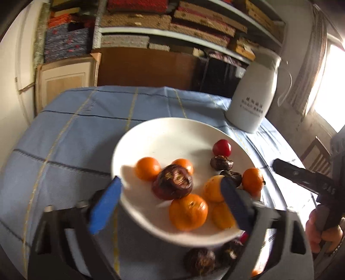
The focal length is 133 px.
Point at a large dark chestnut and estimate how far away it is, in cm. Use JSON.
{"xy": [172, 182], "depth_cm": 13.4}
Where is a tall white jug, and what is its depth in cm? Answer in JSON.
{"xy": [254, 94], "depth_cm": 33.1}
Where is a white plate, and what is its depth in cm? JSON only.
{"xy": [164, 138], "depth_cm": 26.9}
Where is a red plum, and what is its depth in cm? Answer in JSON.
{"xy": [221, 148], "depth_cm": 24.0}
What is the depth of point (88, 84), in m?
0.80
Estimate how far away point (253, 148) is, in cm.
33.7
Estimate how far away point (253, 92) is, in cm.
32.9
